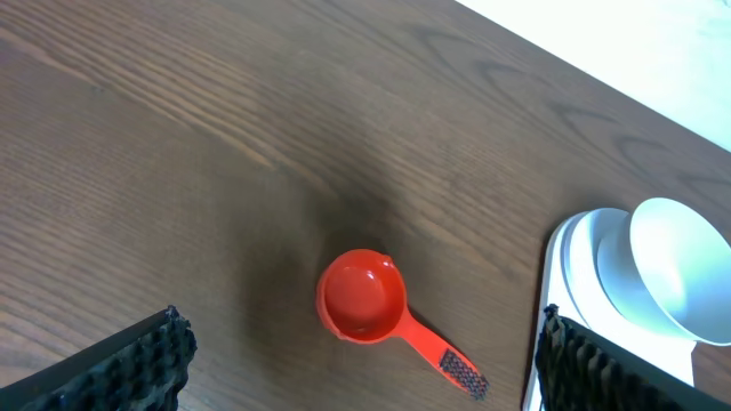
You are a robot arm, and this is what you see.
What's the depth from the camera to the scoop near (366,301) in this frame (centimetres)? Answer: That's 28.2cm.
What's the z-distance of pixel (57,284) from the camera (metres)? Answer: Somewhere near 0.233m.
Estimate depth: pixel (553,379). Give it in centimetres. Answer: 9.3cm or so.
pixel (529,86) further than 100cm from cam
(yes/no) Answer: No.
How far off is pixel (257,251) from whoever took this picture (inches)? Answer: Its depth is about 11.0in.
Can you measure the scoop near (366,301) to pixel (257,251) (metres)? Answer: 0.090m or so.
